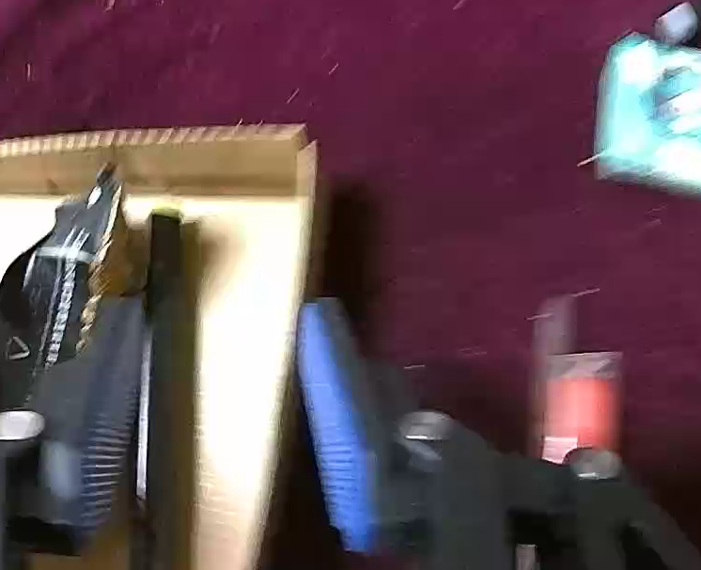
**Question:** Say the depth of the spot at <503, 33>.
[A] 13 inches
[B] 9 inches
**Answer:** [B] 9 inches

**Question:** Estimate, in the real 3D scene, the distance from the maroon carpet at pixel <435, 7> to the spot at <233, 536>.
[A] 4 inches
[B] 9 inches
**Answer:** [B] 9 inches

**Question:** Find the distance between the maroon carpet at pixel <435, 7> and the camera.
[A] 1 inch
[B] 4 inches
[C] 9 inches
[D] 2 inches
**Answer:** [C] 9 inches

**Question:** Tell me if the spot at <67, 477> is farther away than the spot at <454, 406>.
[A] No
[B] Yes
**Answer:** [A] No

**Question:** What is the distance between the camera and the spot at <233, 536>?
[A] 7 inches
[B] 3 inches
**Answer:** [A] 7 inches

**Question:** I'd like the distance from the camera to the spot at <471, 232>.
[A] 15 inches
[B] 8 inches
**Answer:** [B] 8 inches

